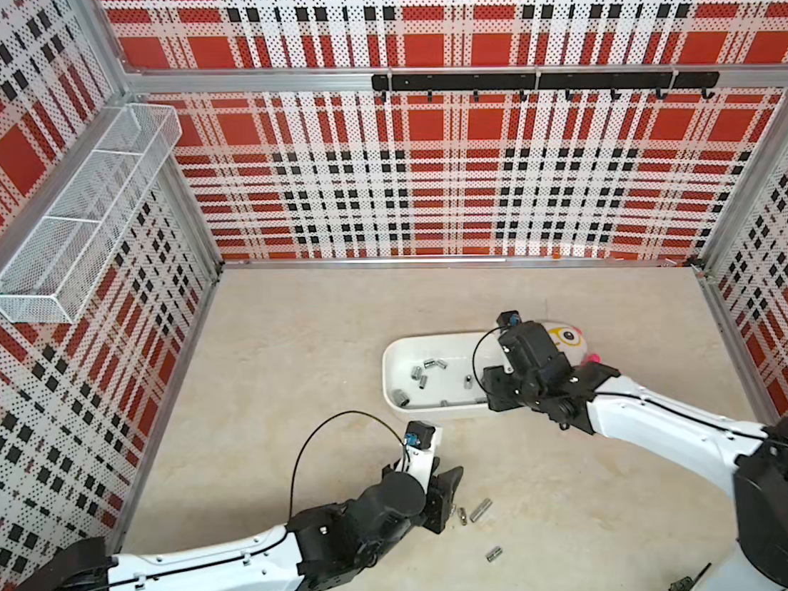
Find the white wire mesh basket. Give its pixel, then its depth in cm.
(51, 278), 69.5 cm
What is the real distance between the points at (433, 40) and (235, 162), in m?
0.47
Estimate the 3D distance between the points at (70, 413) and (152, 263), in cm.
34.6
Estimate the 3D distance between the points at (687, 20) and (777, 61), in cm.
19.2
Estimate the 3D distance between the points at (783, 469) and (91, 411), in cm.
96.4
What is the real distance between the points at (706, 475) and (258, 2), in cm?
91.1
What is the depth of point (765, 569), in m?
0.48
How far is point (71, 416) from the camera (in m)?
0.80
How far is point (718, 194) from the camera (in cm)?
113.8
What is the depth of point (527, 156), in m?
1.08
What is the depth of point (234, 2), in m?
0.83
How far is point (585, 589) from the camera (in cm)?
80.5
